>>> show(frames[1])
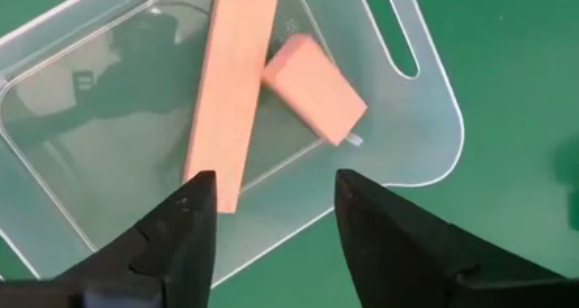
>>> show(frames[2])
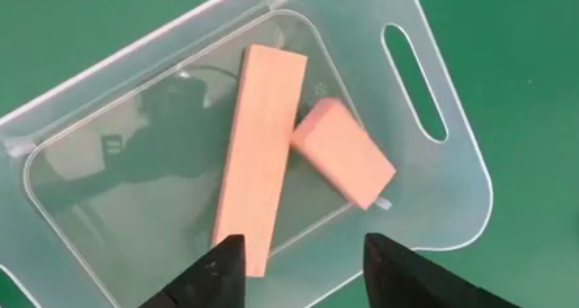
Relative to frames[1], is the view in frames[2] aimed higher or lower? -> Higher
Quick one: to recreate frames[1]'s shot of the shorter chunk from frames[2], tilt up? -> No
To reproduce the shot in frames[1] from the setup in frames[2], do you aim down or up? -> Down
